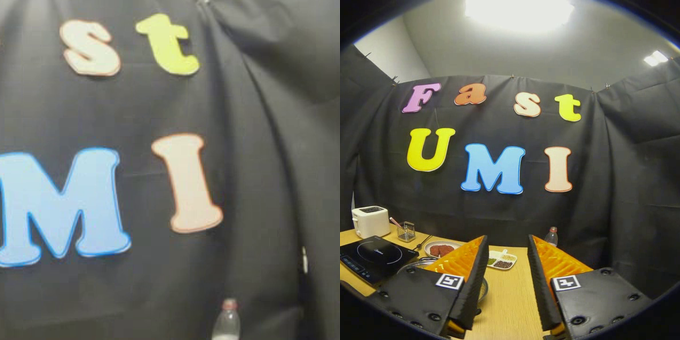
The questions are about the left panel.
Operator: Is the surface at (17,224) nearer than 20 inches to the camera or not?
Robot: No.
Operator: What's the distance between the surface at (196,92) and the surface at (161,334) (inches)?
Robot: 34.8
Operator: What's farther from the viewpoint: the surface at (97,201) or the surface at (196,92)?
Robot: surface at (196,92)
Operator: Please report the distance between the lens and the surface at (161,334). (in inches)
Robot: 39.6
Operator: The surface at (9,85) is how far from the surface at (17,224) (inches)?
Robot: 18.6
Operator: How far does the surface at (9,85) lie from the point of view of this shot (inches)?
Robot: 38.8
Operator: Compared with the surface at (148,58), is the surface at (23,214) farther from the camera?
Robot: No.
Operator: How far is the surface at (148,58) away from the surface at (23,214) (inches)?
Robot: 30.2
